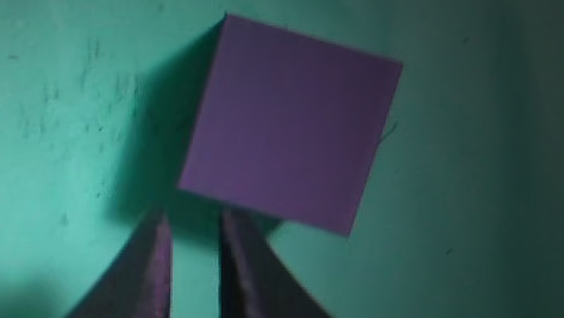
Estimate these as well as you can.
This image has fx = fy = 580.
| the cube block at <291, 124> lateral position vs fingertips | Right: 3.2 cm |
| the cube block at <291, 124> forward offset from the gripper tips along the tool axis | 5.5 cm |
